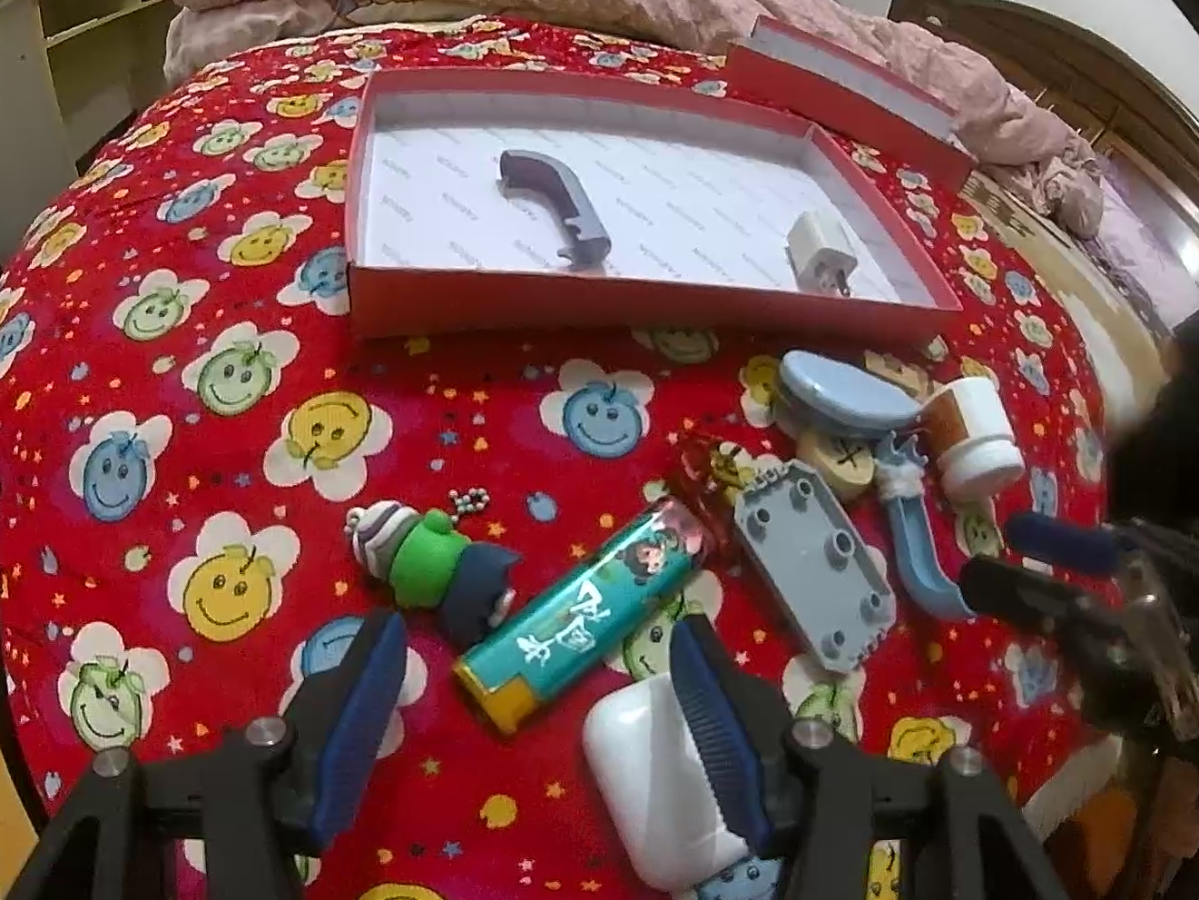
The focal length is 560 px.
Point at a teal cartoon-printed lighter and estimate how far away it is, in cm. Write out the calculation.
Location: (589, 613)
Opposite edges: (561, 579), (617, 650)
Span in pixels = sqrt((617 - 561)**2 + (650 - 579)**2) = 90 px
Real span ~ 2.4 cm
Distance from the camera = focal length * real span / span in pixels = 560 * 2.4 / 90 = 14.9 cm
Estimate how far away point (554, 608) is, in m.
0.140
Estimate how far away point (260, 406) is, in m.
0.165
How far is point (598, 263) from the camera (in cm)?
21.2
